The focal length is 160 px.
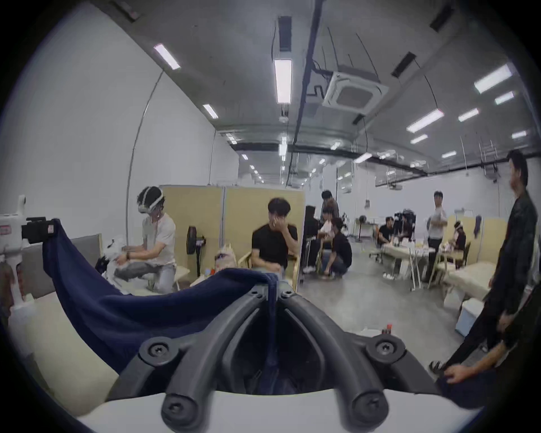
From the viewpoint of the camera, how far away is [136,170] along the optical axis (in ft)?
4.837

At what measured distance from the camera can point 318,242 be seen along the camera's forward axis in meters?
3.081

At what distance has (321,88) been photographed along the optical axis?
268.1 cm

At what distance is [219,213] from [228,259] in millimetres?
576

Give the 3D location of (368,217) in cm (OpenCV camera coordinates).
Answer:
(474.5, 1.9, 685.4)

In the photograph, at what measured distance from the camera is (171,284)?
1.108 metres

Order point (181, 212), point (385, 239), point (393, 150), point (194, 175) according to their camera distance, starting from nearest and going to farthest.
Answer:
point (181, 212), point (194, 175), point (385, 239), point (393, 150)

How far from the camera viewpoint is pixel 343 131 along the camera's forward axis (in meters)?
6.565

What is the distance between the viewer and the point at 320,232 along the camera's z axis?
2.984m

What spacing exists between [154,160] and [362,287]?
377.7cm

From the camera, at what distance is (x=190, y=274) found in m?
1.824

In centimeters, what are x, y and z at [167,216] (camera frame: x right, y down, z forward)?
(-97.4, -0.2, 132.5)

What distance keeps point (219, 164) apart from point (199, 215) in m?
2.740

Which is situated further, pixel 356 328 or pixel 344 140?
pixel 344 140

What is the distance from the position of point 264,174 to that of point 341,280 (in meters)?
5.838

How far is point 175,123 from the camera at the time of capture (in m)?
2.057

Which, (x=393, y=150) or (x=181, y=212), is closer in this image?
(x=181, y=212)

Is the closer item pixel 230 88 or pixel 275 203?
pixel 275 203

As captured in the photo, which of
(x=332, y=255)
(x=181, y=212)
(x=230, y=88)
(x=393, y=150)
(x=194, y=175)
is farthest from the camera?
(x=393, y=150)

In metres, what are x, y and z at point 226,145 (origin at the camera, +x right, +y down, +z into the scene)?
(-1.374, -2.238, 4.572)

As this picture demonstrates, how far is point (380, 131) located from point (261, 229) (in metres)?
7.526

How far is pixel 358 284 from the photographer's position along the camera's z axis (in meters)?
2.373

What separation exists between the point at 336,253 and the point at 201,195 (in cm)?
228.7
